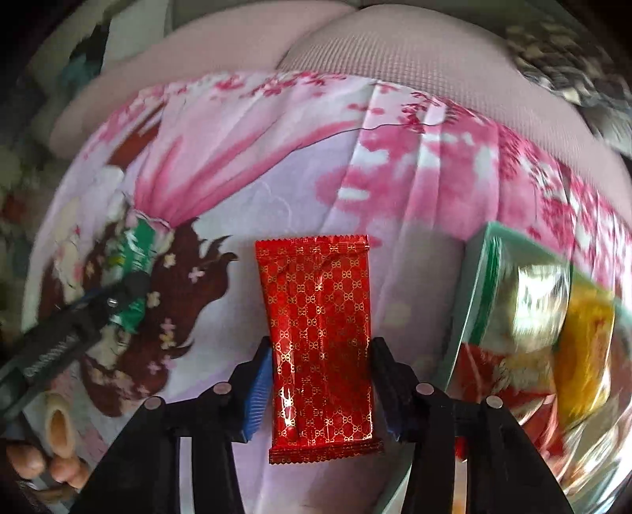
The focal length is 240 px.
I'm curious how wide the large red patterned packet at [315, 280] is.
4.6 centimeters
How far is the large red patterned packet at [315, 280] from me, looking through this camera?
11.7 centimeters
